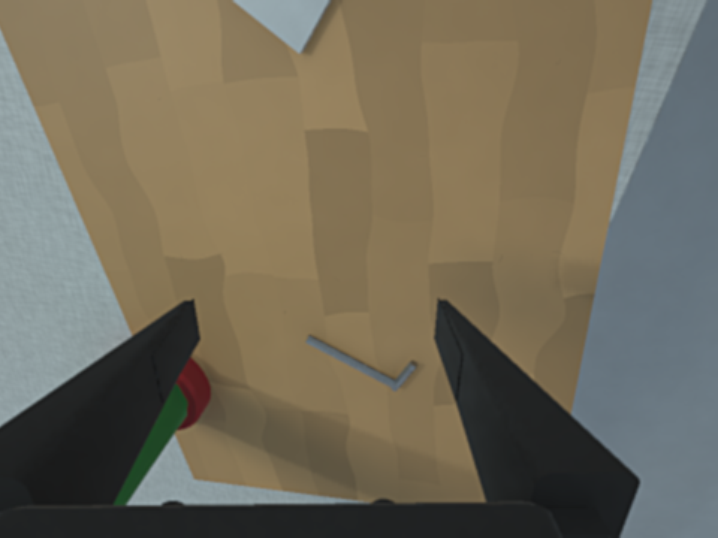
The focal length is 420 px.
Query: What's the camera depth reading for pixel x=424, y=486? Give it in metres.
Result: 0.373
Query: The hex key at x=364, y=366: more than 0.69 m from the lens or not?
Result: no
Query: I'm trying to figure out if pixel x=272, y=215 or pixel x=596, y=380 is closer to the camera. Which?
Result: pixel x=272, y=215
